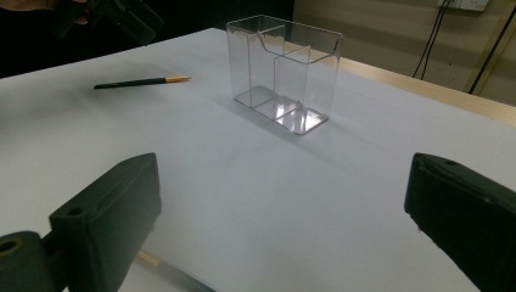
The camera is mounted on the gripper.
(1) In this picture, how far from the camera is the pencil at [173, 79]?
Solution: 41.8 centimeters
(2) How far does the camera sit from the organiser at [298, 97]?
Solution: 27.4 centimeters
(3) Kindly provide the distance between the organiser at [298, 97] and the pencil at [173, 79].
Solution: 23.3 centimeters
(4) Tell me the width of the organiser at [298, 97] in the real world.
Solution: 13.0 centimeters
